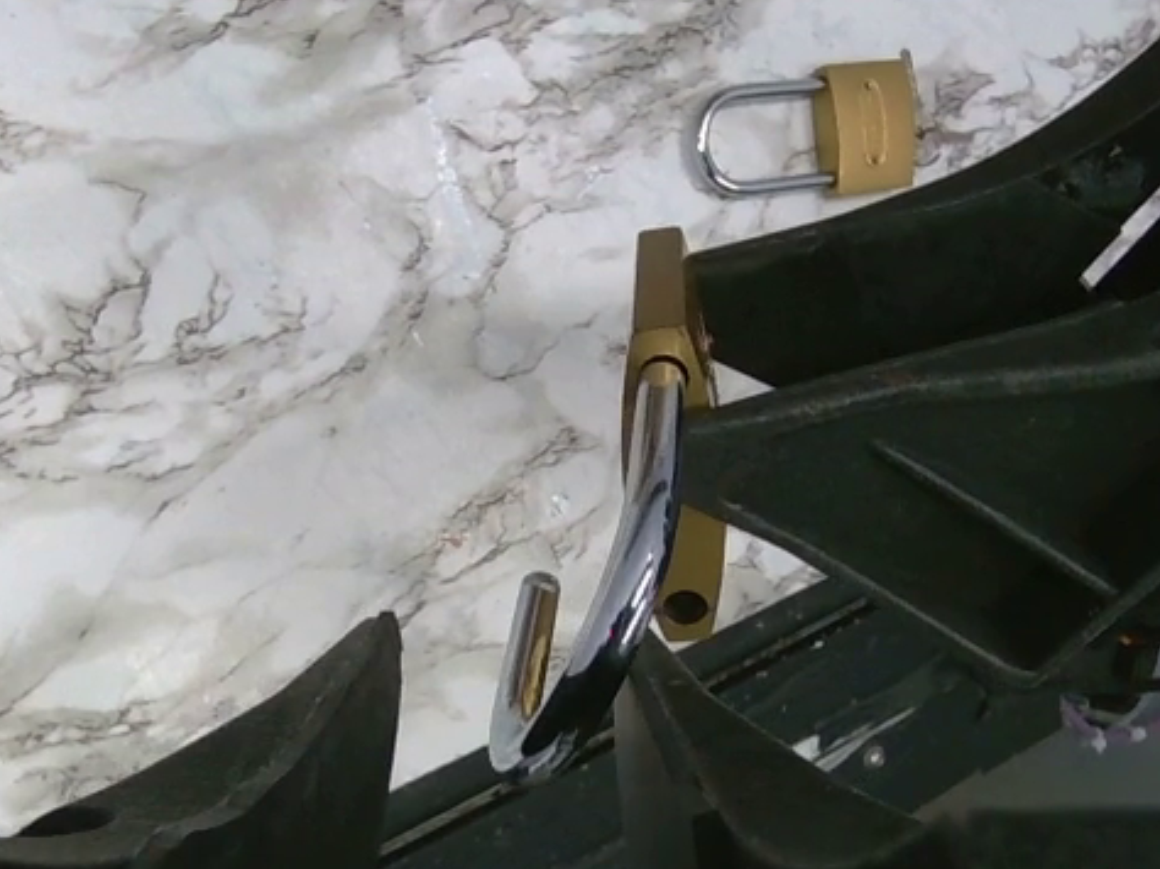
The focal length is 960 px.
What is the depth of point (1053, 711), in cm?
56.2
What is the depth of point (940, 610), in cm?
17.2
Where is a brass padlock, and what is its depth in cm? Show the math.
Pixel: (865, 101)
Edge pixels: (799, 81), (815, 188)
Apparent size = √((815 − 799)² + (188 − 81)²) = 108 px
True size ≈ 4.7 cm
Depth = focal length × true size / apparent size = 960 × 4.7 / 108 = 41.8 cm
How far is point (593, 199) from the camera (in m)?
0.401
